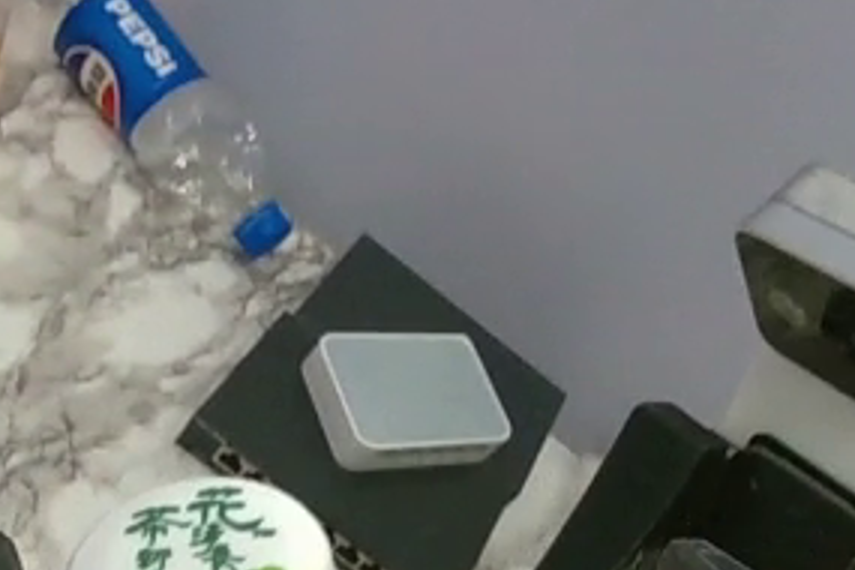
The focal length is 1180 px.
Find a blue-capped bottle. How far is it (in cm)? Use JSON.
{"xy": [193, 142], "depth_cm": 66.2}
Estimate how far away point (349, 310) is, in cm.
66.0
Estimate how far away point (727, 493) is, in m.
0.25
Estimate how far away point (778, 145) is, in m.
0.61
